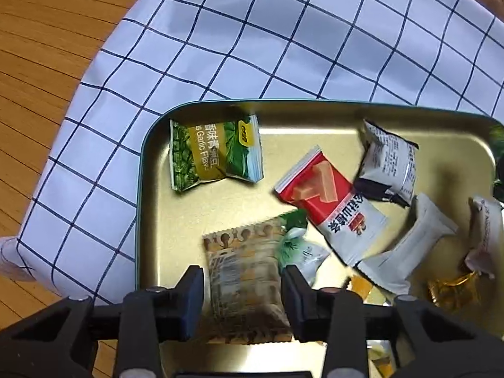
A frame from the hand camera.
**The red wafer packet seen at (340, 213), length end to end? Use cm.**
7.9

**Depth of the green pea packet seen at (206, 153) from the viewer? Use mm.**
228

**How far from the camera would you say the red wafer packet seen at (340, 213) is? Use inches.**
9.4

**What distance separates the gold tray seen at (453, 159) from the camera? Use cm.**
26.6

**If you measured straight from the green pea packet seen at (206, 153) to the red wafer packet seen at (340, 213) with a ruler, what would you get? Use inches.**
3.9

